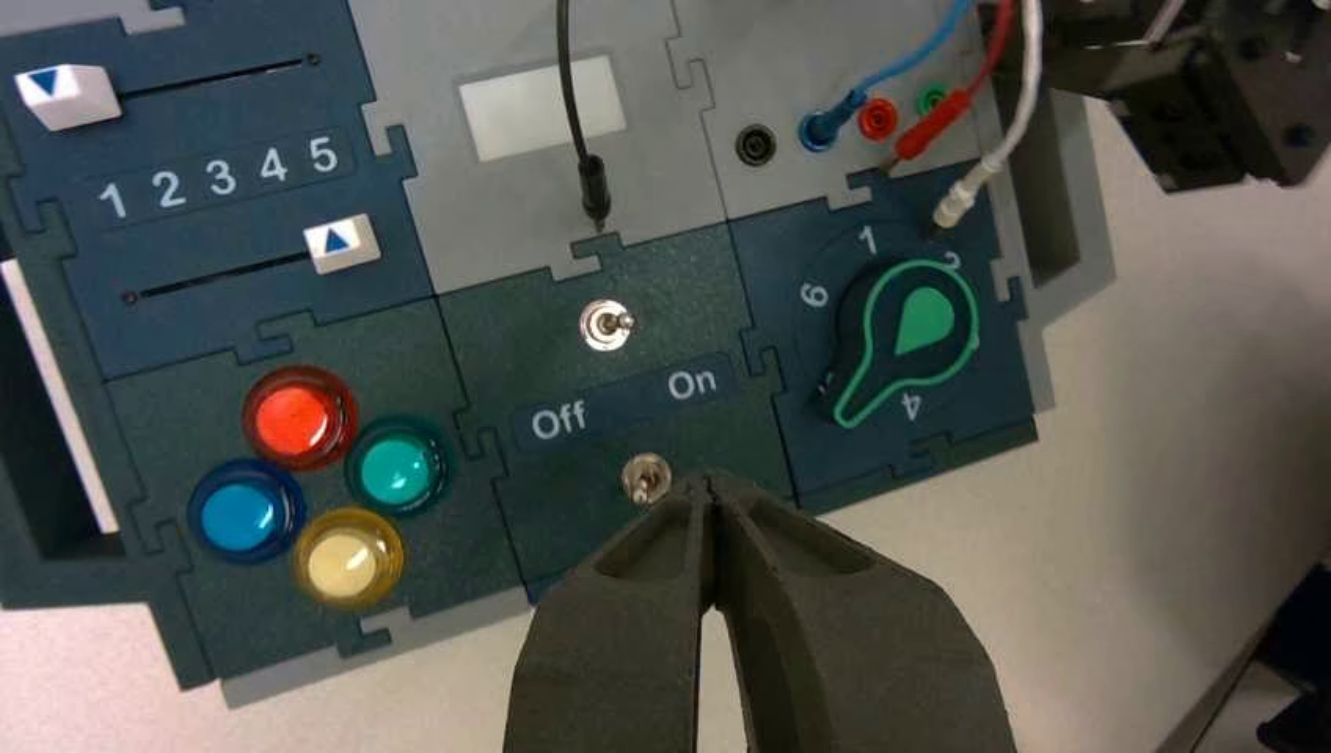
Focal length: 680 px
Q1. I'd like to know the distance between the top metal toggle switch seen at (606, 327) and the green-topped black pointer knob seen at (914, 339). A rough figure will do.
A1. approx. 4 inches

Q2. Is the breadth of the top metal toggle switch smaller than 1.4 inches?
A2. yes

